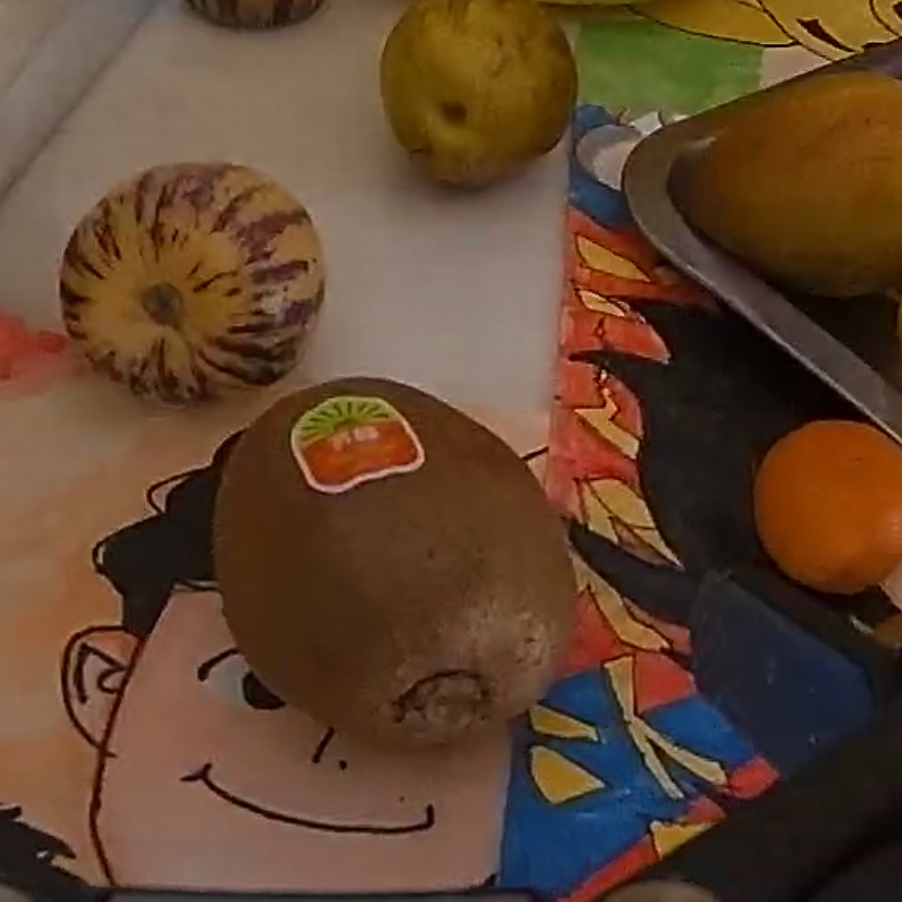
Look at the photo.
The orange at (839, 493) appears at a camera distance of 196 mm.
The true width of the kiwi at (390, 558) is 55 mm.
